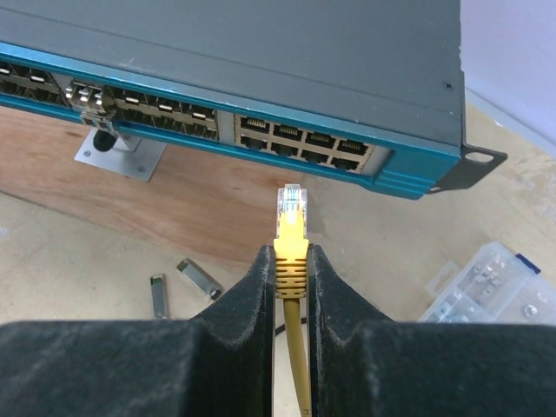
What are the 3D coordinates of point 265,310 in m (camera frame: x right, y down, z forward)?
(-0.003, 0.025, 0.093)

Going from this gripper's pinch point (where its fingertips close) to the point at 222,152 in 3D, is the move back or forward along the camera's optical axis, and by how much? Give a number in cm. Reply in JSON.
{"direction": "forward", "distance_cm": 3.3}

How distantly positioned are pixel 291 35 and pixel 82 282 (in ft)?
1.246

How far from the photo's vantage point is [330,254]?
1.386 ft

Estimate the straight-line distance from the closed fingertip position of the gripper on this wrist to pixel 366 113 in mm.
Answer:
73

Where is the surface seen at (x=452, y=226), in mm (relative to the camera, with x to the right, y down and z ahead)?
(202, 21, 426)

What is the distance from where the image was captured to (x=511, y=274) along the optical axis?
0.364 m

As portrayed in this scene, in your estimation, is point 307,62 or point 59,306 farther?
point 59,306

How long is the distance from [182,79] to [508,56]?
0.457 metres

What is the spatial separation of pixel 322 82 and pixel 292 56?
0.057ft

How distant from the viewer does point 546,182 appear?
0.440m

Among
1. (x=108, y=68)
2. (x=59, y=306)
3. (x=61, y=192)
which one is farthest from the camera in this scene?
(x=61, y=192)

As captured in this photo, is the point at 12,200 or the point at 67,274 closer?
the point at 67,274

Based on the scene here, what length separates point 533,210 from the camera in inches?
16.83

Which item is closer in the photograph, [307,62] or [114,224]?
[307,62]

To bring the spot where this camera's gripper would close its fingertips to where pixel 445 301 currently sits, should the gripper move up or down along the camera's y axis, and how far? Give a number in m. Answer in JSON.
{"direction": "down", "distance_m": 0.064}

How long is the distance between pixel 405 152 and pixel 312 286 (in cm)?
7.2

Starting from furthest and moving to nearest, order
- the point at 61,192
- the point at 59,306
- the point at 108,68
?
the point at 61,192
the point at 59,306
the point at 108,68

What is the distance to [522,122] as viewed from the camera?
1.590ft

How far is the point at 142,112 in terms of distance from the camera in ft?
0.548

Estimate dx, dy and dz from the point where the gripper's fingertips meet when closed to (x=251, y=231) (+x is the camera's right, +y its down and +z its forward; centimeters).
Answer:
(-3.5, -0.2, 27.7)

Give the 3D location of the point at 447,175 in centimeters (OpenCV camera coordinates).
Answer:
(7.6, -1.5, 16.6)

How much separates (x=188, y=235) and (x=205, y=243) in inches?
0.85

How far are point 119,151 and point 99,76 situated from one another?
347 millimetres

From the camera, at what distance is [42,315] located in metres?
0.415

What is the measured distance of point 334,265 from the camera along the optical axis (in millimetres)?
418

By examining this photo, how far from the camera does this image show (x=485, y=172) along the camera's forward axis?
0.526ft
